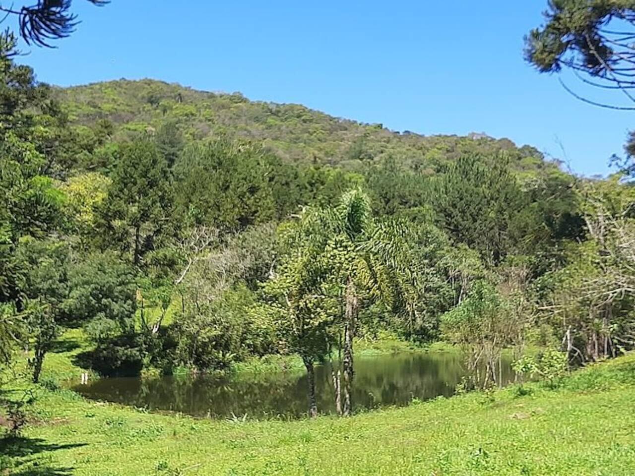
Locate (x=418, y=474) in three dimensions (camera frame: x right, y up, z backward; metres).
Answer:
(1.25, -2.90, -8.05)

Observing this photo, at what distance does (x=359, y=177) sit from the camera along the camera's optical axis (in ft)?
231

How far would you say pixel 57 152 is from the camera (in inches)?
2098

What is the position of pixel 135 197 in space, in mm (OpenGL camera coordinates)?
(-12069, 2676, -43406)

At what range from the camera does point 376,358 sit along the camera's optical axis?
44500mm

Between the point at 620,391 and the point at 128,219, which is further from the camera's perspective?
the point at 128,219

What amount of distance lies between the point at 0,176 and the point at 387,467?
35.6 feet

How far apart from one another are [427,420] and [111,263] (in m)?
23.8

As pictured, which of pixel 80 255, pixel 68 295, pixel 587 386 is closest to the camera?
pixel 587 386

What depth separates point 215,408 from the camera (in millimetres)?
27172

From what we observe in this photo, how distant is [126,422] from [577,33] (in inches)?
625

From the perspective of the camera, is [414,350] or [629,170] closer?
[629,170]

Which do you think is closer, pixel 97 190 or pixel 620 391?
pixel 620 391

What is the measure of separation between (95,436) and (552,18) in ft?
47.9

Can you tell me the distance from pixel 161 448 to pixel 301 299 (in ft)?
25.6

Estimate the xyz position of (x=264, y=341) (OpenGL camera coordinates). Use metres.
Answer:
(-2.94, -5.79, -36.53)

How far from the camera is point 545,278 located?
34469mm

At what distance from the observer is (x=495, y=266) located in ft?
177

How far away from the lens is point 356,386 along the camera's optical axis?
1273 inches

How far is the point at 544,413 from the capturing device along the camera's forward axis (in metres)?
11.9

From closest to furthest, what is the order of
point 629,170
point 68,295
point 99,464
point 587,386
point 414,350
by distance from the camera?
point 99,464, point 587,386, point 629,170, point 68,295, point 414,350

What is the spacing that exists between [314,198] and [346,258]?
126ft

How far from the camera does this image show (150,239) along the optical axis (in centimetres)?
4609
